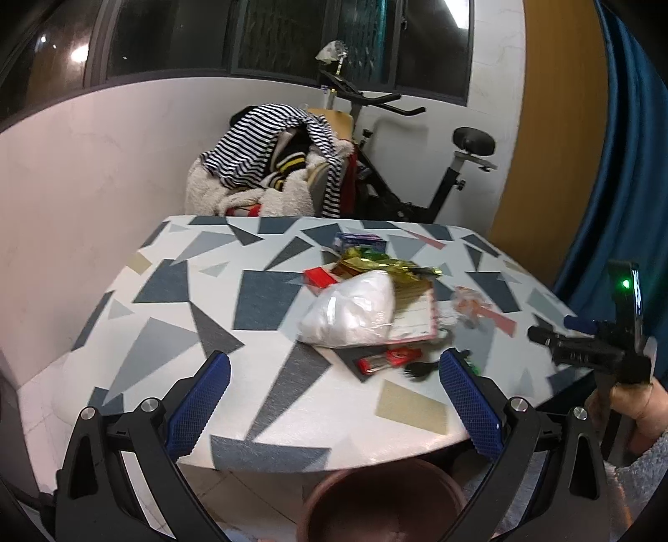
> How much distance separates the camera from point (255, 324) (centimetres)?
33.9 cm
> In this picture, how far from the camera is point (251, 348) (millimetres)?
304 mm
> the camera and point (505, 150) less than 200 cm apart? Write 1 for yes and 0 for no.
1
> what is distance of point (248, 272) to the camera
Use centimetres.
44.1 cm
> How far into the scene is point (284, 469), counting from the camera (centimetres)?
19.1 cm
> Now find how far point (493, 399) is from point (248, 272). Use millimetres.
427 mm
